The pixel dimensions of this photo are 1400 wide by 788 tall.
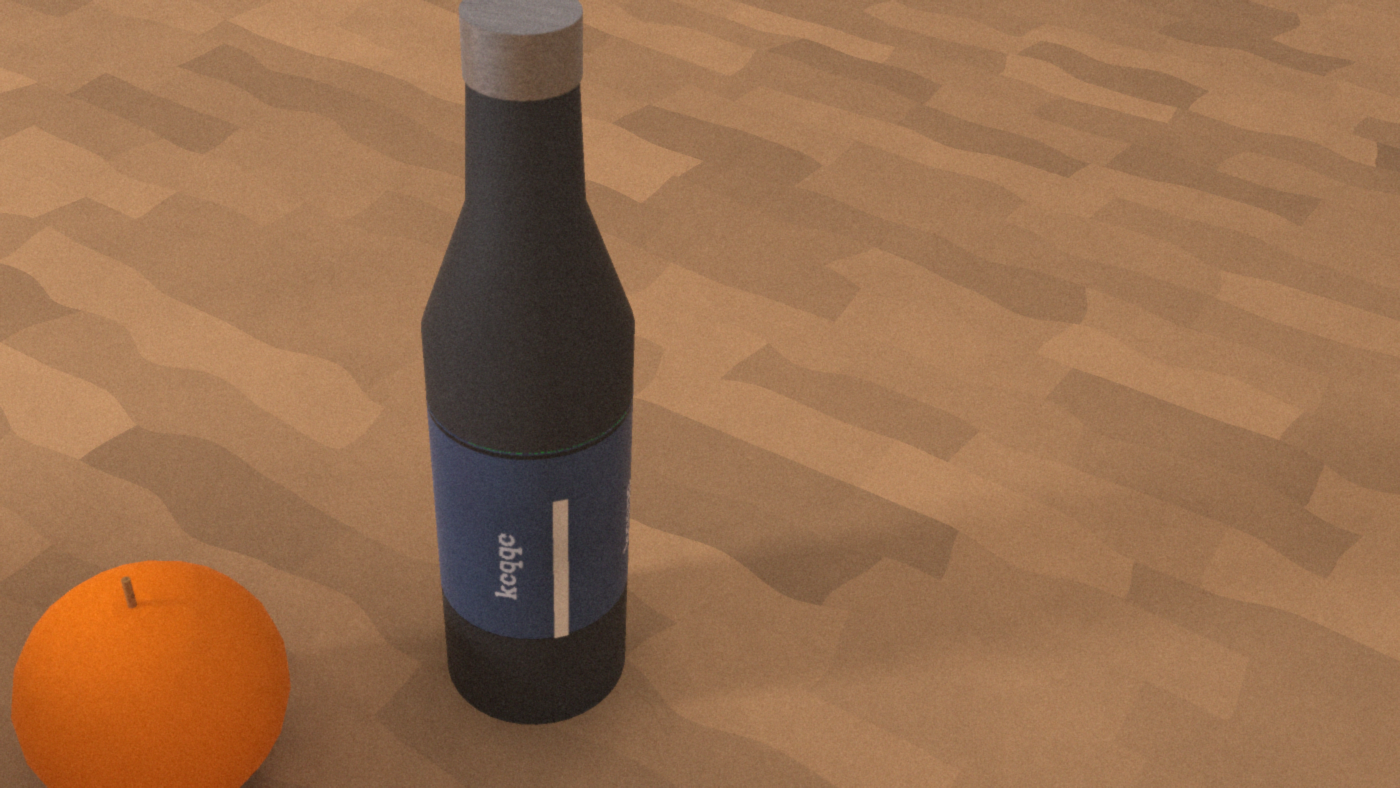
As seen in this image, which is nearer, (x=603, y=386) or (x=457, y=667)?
(x=603, y=386)

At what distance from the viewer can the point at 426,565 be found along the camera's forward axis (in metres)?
0.527

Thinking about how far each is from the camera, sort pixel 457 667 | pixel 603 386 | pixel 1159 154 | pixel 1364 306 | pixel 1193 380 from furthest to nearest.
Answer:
pixel 1159 154 → pixel 1364 306 → pixel 1193 380 → pixel 457 667 → pixel 603 386

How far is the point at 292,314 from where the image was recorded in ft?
2.115

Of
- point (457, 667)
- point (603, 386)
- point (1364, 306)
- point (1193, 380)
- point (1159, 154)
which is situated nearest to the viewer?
point (603, 386)

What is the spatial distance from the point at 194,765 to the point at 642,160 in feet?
1.460

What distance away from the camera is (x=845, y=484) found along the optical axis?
0.574 m

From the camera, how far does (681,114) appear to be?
81.4 centimetres

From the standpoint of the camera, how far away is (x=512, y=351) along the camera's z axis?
385mm

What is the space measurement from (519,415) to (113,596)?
0.423 feet

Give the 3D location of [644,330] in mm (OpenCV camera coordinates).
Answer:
(-25, -28, 649)

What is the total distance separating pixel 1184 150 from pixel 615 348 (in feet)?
1.707

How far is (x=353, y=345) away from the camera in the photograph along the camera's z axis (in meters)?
0.629

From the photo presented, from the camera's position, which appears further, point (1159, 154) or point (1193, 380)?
point (1159, 154)

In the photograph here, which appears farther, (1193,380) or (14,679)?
(1193,380)

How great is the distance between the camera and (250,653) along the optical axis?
0.416 m

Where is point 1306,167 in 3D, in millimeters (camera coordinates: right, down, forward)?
(334, -125, 803)

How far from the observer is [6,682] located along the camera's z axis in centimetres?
47.5

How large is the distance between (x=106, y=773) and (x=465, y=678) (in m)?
0.114

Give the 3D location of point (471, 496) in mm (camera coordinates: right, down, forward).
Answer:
(-65, 29, 417)

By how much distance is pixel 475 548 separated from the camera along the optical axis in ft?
1.408

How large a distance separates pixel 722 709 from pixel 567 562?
87mm

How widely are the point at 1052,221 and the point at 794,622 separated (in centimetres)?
31.9
